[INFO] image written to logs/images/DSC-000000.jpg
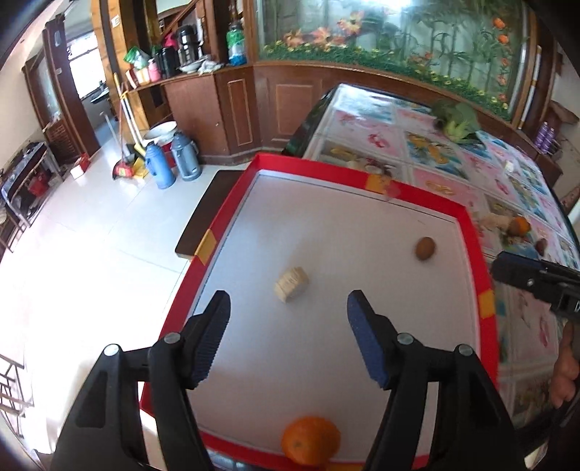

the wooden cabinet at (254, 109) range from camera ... 1266 mm
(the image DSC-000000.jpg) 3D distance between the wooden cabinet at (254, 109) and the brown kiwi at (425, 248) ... 1427 mm
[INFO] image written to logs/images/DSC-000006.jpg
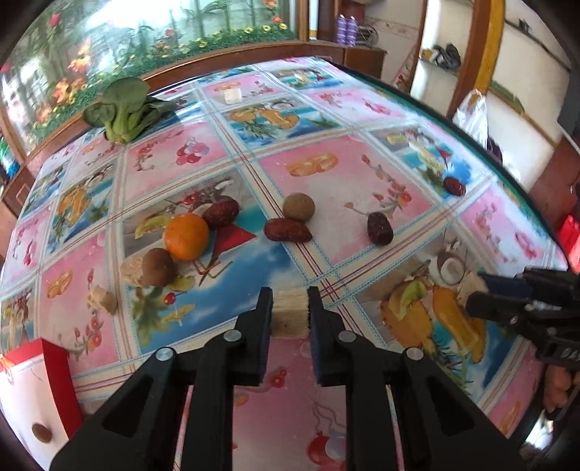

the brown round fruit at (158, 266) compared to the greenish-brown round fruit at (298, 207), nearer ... the brown round fruit
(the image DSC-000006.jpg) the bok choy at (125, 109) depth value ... 217 mm
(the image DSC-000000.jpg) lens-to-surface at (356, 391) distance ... 122 mm
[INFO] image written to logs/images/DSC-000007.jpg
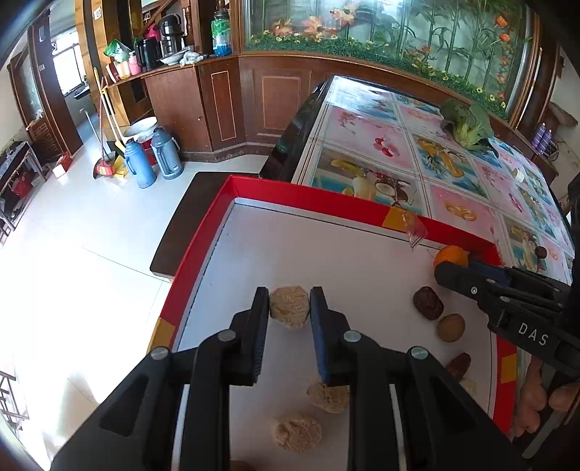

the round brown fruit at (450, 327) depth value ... 113 mm
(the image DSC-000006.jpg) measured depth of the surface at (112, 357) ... 103 mm
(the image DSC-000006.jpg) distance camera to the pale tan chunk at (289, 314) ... 108 mm
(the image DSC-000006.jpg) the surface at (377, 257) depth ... 148 mm
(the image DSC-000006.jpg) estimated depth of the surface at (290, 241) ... 151 mm
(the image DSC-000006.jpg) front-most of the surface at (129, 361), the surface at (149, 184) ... the surface at (129, 361)
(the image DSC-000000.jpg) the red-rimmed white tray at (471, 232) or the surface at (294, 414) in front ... the surface at (294, 414)
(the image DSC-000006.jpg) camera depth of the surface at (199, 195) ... 181 mm
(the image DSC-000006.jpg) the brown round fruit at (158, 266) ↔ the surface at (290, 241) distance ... 90 mm
